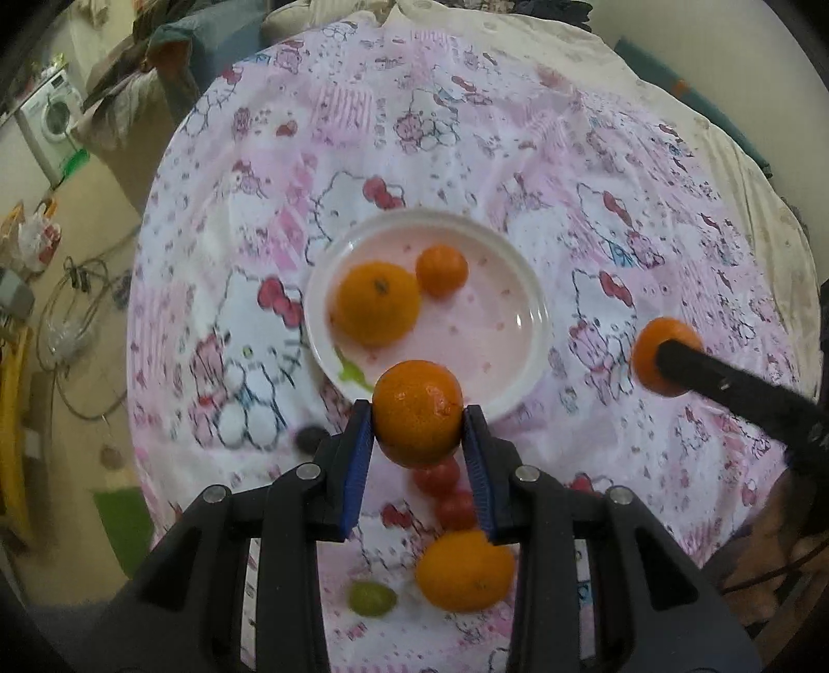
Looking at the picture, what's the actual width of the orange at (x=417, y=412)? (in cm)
Somewhere near 3.3 cm.

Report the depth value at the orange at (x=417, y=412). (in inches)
It's roughly 4.2 in from the lens.

